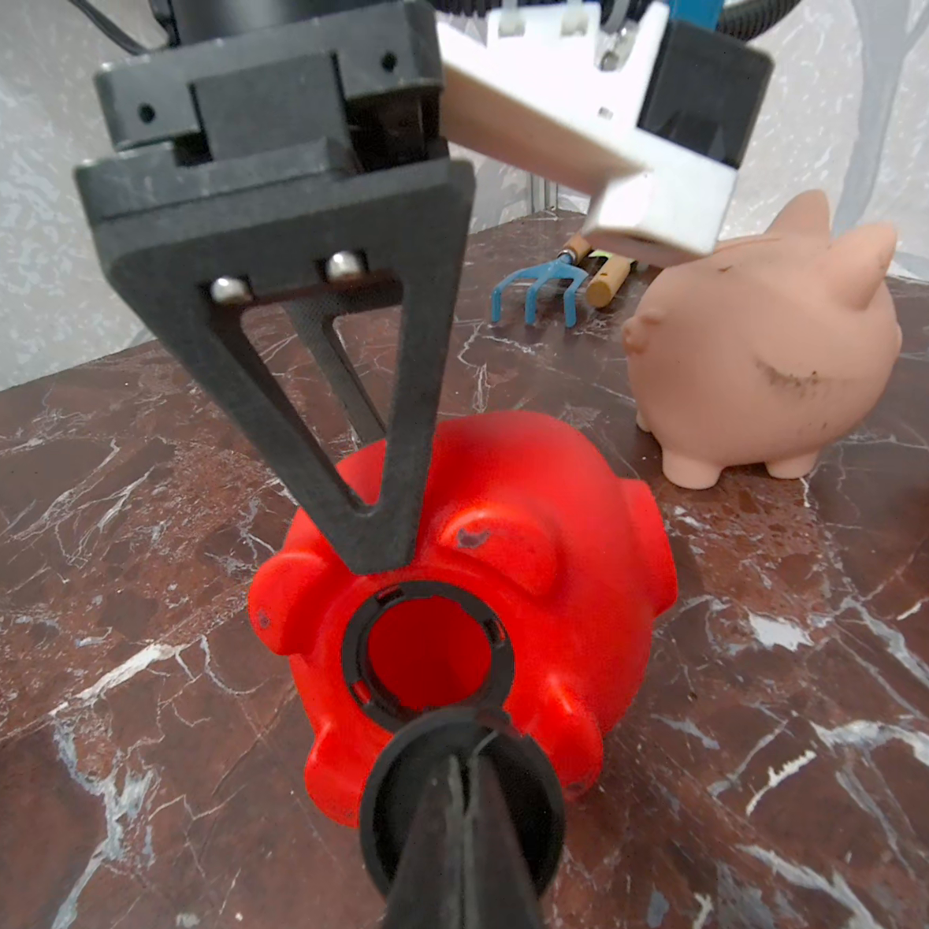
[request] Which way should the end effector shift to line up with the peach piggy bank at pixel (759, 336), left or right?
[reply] Right, that's it.
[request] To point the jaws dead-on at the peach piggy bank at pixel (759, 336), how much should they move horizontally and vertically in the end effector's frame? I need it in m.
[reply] Move 0.13 m right and 0.04 m up.
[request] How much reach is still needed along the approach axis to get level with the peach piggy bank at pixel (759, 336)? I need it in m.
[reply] About 0.16 m.
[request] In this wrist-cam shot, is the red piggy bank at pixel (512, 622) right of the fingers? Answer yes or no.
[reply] Yes.
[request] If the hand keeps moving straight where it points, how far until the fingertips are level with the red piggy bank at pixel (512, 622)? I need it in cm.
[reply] Roughly 4 cm.
